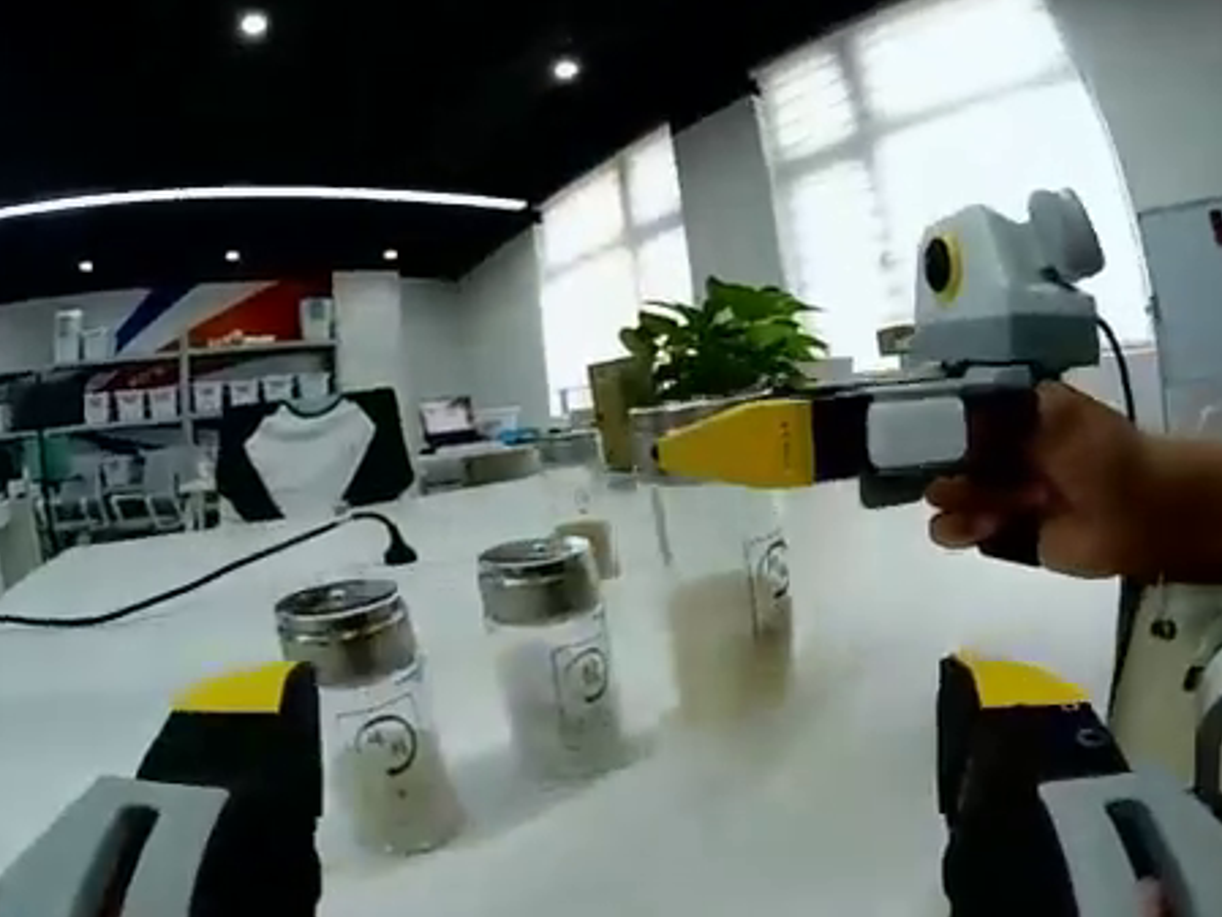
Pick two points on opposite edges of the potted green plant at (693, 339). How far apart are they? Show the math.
Real span ≈ 36.0 cm
Opposite edges: (625, 347), (809, 328)
Span in the image = √((809 − 625)² + (347 − 328)²) = 185 px
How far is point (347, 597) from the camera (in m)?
0.153
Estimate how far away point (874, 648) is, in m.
0.256
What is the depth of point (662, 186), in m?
3.341
